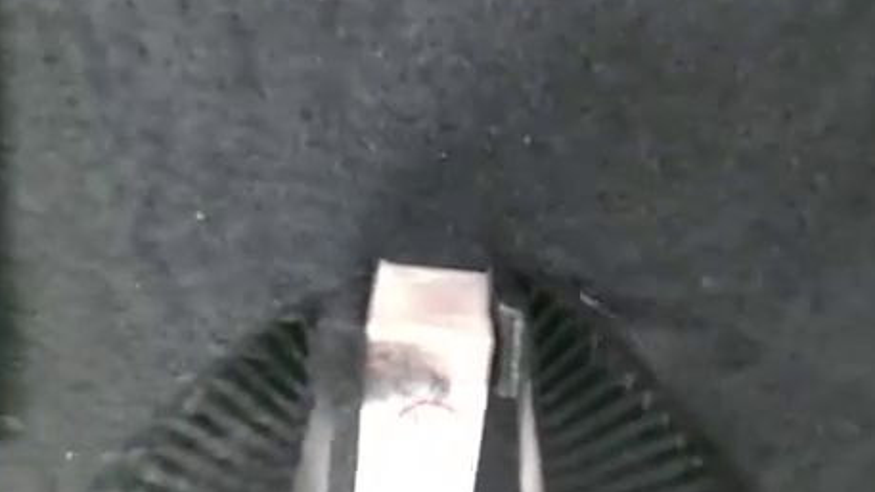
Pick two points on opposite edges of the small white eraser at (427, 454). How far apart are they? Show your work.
Actual size: about 1.7 cm
Endpoints: (356, 449), (480, 459)
Size in the image = sqrt((480 - 356)^2 + (459 - 449)^2) = 124 px
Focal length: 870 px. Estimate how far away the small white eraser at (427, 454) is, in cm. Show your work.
Depth = focal length * actual size / size in the image = 870 * 1.7 / 124 = 11.9 cm
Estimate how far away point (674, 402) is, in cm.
10.0
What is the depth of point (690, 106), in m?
0.10
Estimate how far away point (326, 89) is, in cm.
10.4
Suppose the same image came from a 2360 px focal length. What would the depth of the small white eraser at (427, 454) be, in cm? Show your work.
Depth = focal length * actual size / size in the image = 2360 * 1.7 / 124 = 32.4 cm
